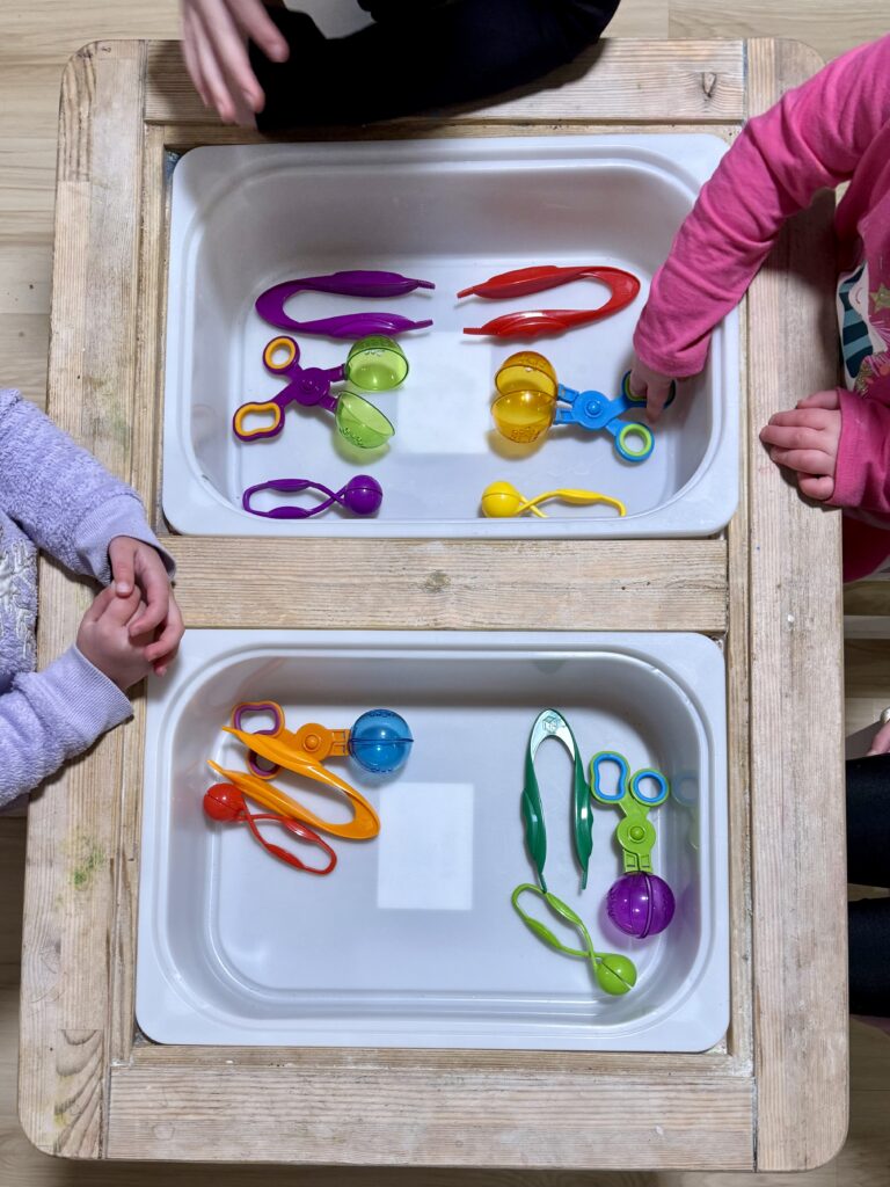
<question>Along the viewing direction, how far away is the purple tweezers at <347, 290>? No need to be exact. Reply in plain English.</question>
<answer>The camera is 49 in from the purple tweezers at <347, 290>.</answer>
<question>How far does the red tweezers at <549, 315> lie from the point of view of this shot? No need to be exact. Reply in plain English.</question>
<answer>48 in, roughly.</answer>
<question>Need depth of the white plastic tray at <431, 849> from the camera. No need to be exact. Reply in plain English.</question>
<answer>The white plastic tray at <431, 849> sits about 47 in away.</answer>
<question>depth from camera for the green tweezers at <533, 796>
No need to be exact. Reply in plain English.</question>
<answer>It's 46 in away.</answer>
<question>From the camera, how far is the wooden plank at <799, 697>? No need to be exact. Reply in plain English.</question>
<answer>About 41 in.</answer>
